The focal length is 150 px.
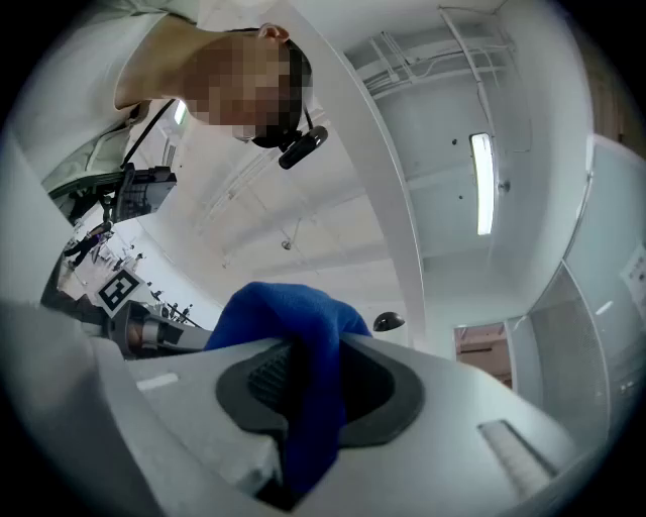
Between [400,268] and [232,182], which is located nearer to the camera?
[400,268]

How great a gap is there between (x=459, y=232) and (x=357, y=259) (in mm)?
2035

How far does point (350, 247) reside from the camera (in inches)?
120.28

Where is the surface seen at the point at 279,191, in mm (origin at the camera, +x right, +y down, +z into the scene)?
(-814, -1197, 2581)

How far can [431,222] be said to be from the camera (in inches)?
88.37

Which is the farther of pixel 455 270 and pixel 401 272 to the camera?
pixel 455 270

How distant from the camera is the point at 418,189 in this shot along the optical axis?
197.2cm

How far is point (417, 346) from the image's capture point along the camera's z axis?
2.22 m

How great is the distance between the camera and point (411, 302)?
1.43 m

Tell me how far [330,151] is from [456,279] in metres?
3.18

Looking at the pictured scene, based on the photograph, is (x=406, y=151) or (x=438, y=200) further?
(x=438, y=200)

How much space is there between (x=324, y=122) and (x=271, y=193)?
153.6 centimetres

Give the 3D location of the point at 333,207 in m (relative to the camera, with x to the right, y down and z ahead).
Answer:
(0.166, -0.855, 2.541)

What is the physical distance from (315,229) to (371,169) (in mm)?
2262

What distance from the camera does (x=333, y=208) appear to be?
8.421 ft

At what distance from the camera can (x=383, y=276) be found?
129.98 inches

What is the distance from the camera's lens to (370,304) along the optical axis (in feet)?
13.00

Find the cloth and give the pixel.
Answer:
[321, 348]
